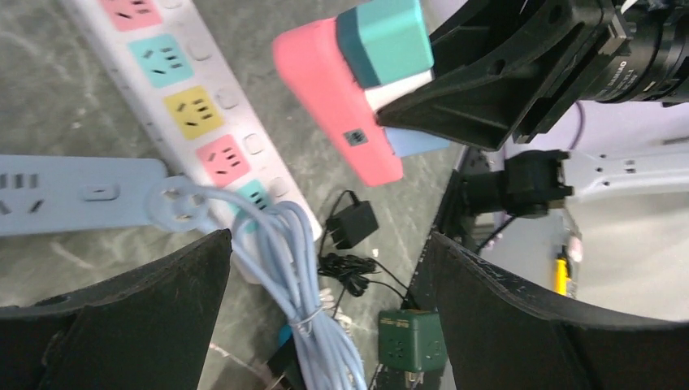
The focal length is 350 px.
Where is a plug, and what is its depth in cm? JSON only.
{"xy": [353, 223], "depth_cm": 36.3}
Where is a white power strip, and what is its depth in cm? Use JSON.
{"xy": [149, 36], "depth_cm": 25.0}
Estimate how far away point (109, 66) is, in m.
0.245
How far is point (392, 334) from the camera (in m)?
0.379
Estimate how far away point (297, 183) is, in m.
0.356
